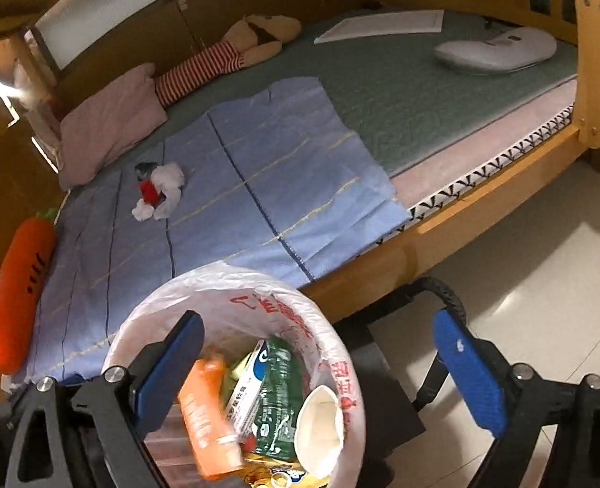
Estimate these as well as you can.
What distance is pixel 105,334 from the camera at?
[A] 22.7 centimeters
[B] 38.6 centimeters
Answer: B
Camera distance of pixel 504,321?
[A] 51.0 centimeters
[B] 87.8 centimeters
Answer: A
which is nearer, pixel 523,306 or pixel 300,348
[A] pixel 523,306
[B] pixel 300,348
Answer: B
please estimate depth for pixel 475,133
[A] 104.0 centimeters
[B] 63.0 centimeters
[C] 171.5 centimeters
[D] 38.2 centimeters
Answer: D
